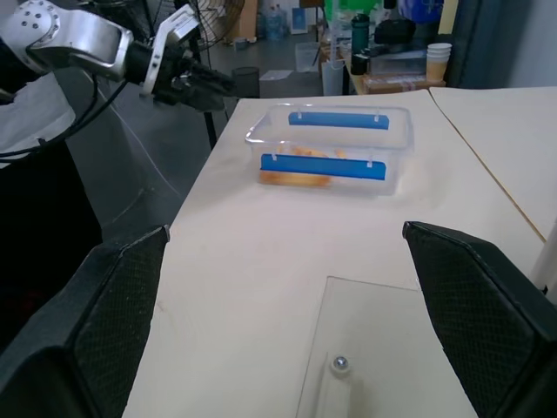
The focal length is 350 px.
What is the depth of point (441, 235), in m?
0.083
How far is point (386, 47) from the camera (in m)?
1.063
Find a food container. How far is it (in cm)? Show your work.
Position in the image: (310, 145)
Opposite edges: (249, 144), (410, 152)
Size in pixels = sqrt((410 - 249)^2 + (152 - 144)^2) = 161 px
Actual size ≈ 19.1 cm
Depth = focal length * actual size / size in pixels = 350 * 19.1 / 161 = 41.5 cm
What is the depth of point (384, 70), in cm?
105.9
